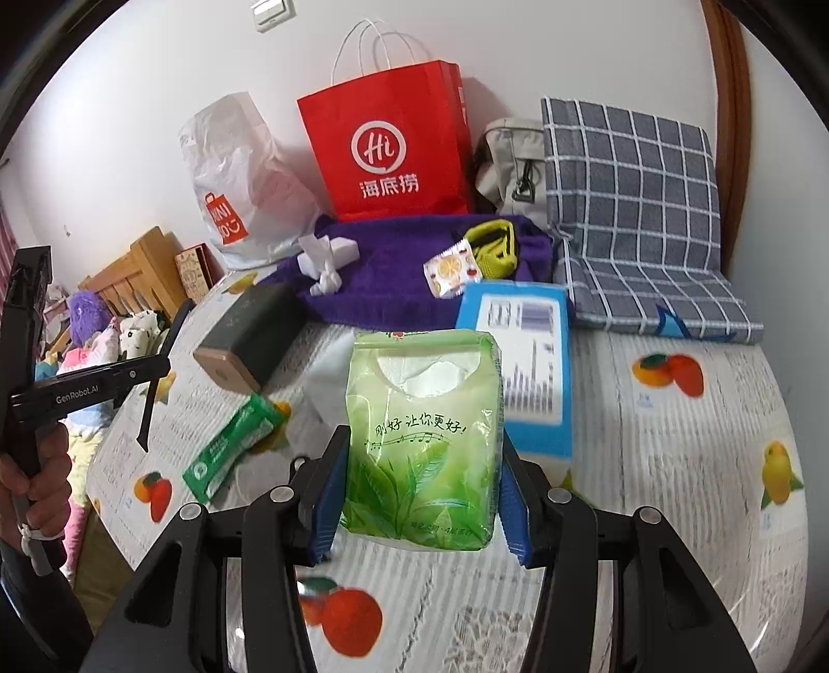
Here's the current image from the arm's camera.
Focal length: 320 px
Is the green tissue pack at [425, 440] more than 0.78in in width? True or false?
True.
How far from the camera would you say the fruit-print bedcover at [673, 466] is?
About 177mm.
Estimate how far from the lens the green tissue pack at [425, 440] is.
About 96mm.
